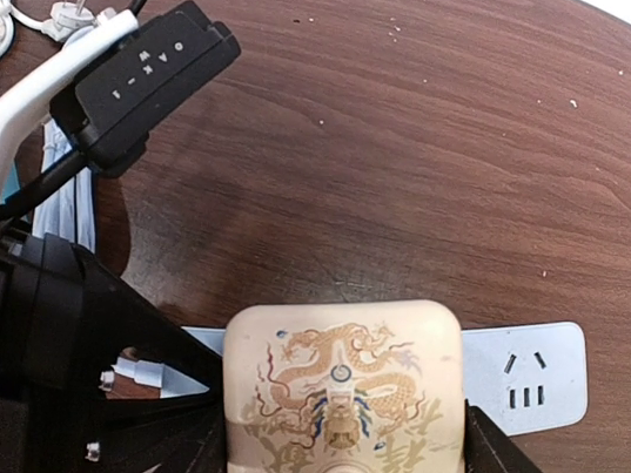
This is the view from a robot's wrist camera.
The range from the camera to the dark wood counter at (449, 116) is 22.2 centimetres.
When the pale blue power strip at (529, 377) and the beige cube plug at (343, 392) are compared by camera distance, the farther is the pale blue power strip.
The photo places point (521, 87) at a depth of 23.4 centimetres.
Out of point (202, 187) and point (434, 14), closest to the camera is point (202, 187).
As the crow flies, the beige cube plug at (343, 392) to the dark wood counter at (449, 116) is 19.0 centimetres.
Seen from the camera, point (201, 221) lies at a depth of 19.7 centimetres.
